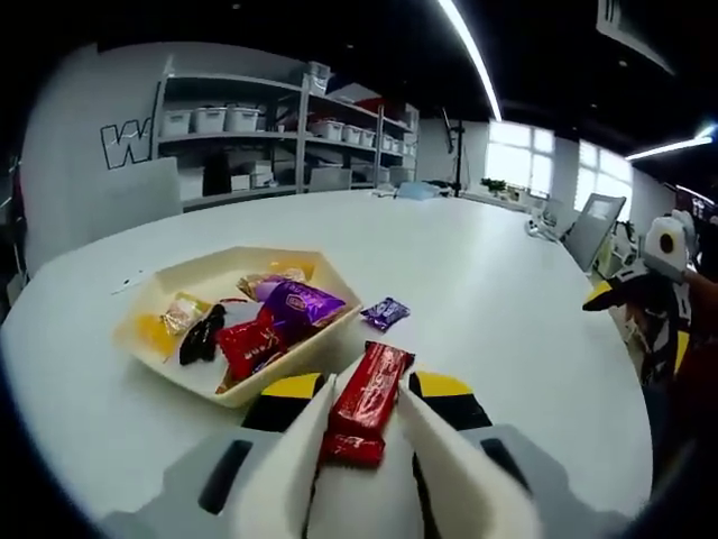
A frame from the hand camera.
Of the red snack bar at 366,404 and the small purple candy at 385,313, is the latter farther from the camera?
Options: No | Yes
Yes
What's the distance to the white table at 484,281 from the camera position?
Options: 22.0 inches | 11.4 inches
11.4 inches
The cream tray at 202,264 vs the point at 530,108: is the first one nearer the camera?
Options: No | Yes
Yes
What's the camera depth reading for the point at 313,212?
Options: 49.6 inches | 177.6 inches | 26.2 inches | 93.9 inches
26.2 inches
